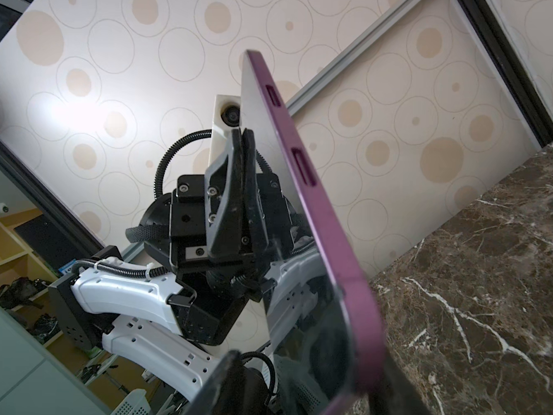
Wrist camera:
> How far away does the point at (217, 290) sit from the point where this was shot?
About 11.5in.
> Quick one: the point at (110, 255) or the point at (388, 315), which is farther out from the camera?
The point at (388, 315).
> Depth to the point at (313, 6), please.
About 23.2in.
